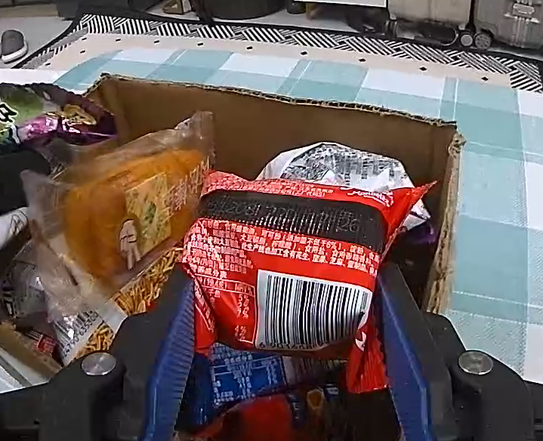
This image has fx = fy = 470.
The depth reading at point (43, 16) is 2299 mm.
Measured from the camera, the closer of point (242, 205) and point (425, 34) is point (242, 205).
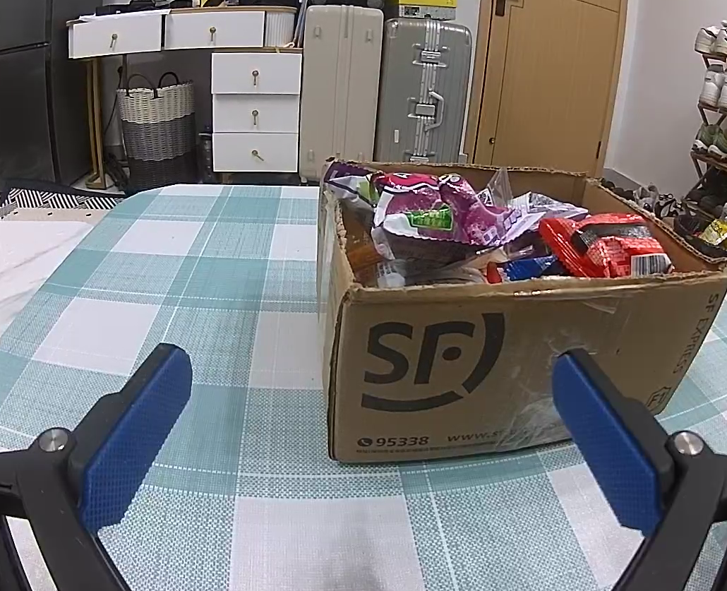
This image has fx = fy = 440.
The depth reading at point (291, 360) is 339 mm.
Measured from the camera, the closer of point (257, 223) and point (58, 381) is point (58, 381).
